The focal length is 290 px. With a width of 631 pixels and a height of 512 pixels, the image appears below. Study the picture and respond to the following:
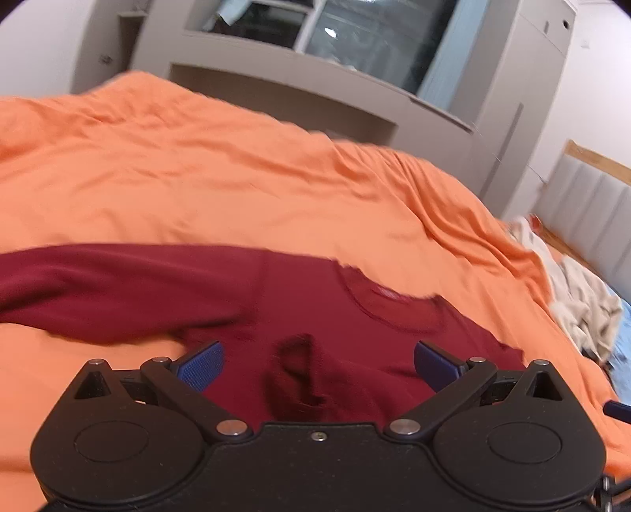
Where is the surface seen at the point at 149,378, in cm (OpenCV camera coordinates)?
(-5.4, 3.4, 7.9)

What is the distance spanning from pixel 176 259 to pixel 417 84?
239.2 centimetres

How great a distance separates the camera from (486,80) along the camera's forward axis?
1.351 m

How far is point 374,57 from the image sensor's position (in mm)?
1906

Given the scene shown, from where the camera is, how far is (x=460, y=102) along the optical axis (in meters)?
1.619

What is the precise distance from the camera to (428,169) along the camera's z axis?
0.752 meters

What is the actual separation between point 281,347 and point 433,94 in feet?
7.011

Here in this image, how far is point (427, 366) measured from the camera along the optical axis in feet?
0.411

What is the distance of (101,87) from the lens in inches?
23.39

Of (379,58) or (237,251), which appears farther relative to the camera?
(379,58)

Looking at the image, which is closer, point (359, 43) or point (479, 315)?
point (479, 315)

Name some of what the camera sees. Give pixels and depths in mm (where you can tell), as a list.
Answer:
- orange bed cover [236, 189]: 519 mm
- window [374, 41]
- dark red long-sleeved shirt [355, 334]: 298 mm

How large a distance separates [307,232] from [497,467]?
0.437m

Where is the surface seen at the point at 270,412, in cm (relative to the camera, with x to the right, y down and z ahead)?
(-3.6, 10.3, 19.8)

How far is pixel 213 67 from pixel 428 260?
4.804 feet

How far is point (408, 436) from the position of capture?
0.186 feet

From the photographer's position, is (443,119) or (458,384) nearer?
(458,384)

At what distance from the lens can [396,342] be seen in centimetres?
31.0
